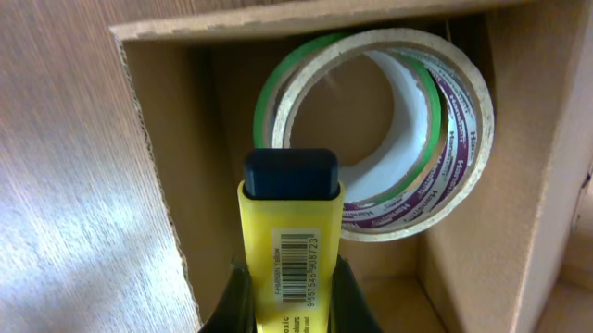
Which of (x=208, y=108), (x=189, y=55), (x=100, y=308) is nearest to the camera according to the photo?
(x=189, y=55)

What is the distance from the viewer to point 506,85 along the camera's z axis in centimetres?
11.8

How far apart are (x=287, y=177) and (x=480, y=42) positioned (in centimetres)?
11.7

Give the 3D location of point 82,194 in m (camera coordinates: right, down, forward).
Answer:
(-0.151, 0.021, 0.213)

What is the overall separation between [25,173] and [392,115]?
25.3cm

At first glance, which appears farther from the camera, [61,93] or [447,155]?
[61,93]

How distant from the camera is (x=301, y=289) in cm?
7.8

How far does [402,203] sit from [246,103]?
10.9 centimetres

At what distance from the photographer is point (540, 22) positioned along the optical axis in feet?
0.331

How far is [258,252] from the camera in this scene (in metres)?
0.073

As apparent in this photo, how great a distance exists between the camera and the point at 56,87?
0.611ft

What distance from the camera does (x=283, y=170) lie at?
0.065 metres

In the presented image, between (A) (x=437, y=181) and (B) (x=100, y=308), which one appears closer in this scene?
(A) (x=437, y=181)

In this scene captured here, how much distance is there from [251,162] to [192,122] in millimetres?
91

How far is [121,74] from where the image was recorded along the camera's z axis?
18.4 centimetres

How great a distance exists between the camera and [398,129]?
0.599ft

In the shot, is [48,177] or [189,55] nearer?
[189,55]

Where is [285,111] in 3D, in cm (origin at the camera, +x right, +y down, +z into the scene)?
(-0.3, -2.1, 11.8)

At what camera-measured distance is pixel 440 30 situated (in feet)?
0.501

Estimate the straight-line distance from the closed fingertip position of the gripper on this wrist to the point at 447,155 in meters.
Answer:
0.089

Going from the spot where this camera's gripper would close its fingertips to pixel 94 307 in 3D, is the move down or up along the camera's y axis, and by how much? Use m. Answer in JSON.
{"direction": "down", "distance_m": 0.086}

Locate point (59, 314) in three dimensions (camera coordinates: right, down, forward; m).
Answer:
(-0.200, 0.127, 0.254)

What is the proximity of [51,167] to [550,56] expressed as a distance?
0.278 meters

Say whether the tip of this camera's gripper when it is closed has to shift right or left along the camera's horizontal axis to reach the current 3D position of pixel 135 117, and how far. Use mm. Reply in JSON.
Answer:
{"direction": "left", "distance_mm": 103}

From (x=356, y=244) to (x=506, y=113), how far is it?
14.0 centimetres

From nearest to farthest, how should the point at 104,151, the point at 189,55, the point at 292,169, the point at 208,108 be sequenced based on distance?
the point at 292,169
the point at 189,55
the point at 208,108
the point at 104,151

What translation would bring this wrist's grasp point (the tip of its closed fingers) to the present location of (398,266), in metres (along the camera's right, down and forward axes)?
(0.083, 0.045, 0.140)
